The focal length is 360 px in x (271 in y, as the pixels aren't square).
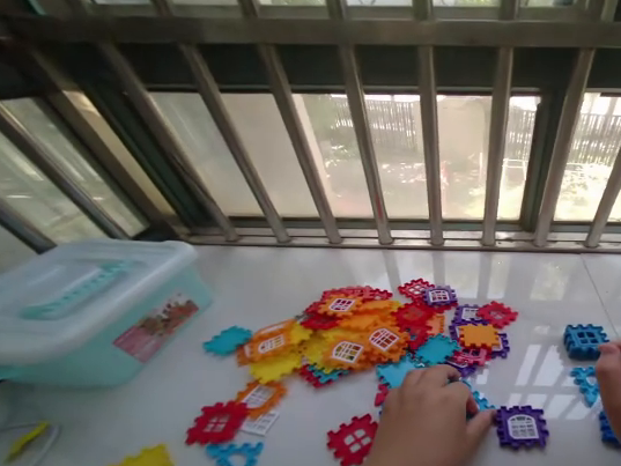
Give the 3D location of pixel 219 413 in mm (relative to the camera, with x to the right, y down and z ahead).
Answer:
(-99, 267, 448)

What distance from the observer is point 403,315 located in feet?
1.671

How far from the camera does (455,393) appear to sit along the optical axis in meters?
0.306

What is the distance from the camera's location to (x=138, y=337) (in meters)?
0.550

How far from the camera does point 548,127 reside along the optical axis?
0.494 m

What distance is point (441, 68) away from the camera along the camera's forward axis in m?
0.621

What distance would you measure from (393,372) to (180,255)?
0.359 m

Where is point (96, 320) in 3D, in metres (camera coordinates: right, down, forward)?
(-0.214, 0.130, 0.502)

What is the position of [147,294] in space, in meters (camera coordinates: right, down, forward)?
(-0.186, 0.106, 0.556)

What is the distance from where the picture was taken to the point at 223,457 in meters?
0.396

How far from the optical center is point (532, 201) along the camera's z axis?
0.576m

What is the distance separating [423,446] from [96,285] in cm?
44.2

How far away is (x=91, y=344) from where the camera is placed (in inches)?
19.36

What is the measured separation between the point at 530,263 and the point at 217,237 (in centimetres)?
64.4

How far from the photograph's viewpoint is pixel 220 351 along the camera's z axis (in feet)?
1.772
